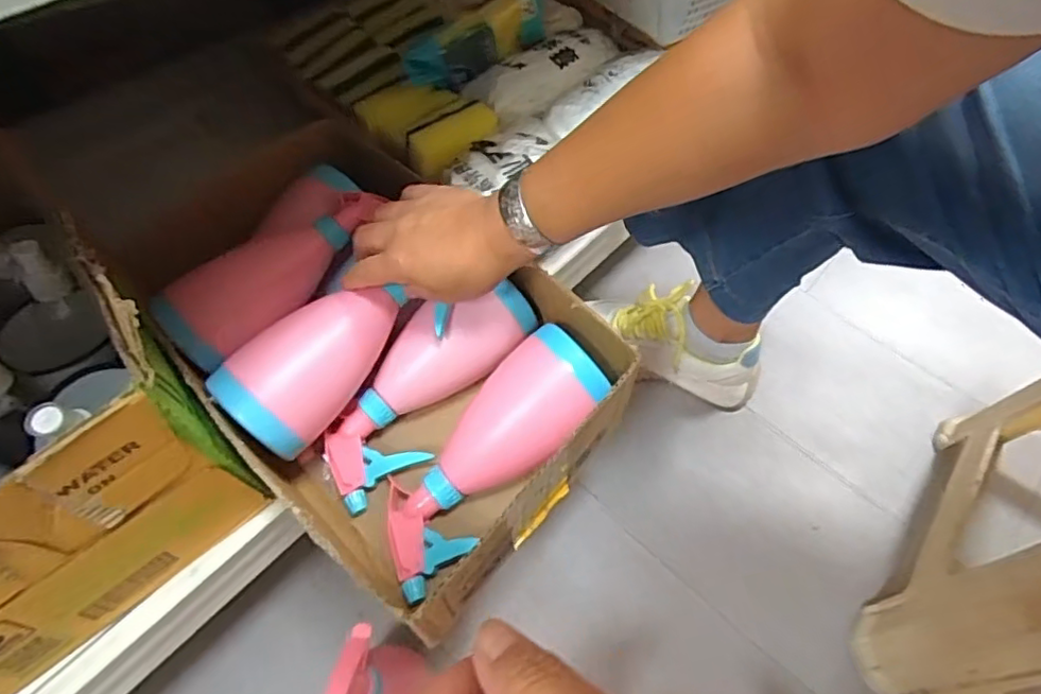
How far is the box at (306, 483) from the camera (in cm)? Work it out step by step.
Endpoints: (202, 189), (550, 513)
Physical size ≈ 37.8 cm
Size in the image = sqrt((550 - 202)^2 + (513 - 189)^2) = 475 px
Focal length ≈ 630 px
Depth = focal length * physical size / size in the image = 630 * 37.8 / 475 = 50.1 cm
